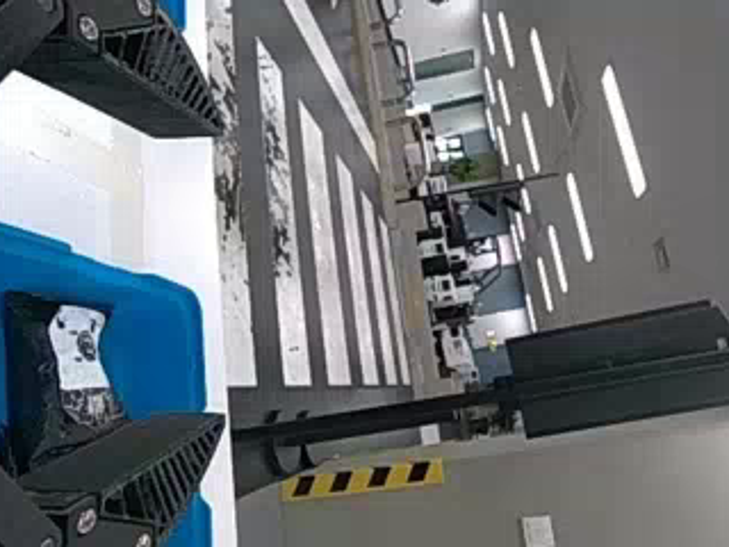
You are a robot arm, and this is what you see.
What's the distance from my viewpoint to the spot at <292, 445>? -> 2.54 meters
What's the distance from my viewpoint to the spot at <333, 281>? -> 4.02 meters
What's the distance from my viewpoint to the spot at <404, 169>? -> 8.10 meters
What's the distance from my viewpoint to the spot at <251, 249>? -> 2.65 meters
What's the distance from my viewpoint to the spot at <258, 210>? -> 2.83 meters
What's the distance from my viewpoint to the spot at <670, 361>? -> 1.45 meters
